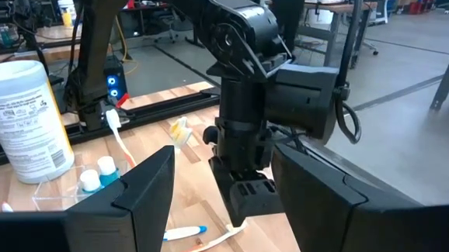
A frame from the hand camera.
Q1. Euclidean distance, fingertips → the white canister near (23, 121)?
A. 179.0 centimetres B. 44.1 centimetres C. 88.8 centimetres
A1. B

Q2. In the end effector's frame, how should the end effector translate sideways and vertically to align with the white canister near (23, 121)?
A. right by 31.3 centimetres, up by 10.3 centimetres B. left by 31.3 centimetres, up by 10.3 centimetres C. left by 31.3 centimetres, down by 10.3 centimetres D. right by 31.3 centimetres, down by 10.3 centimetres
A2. C

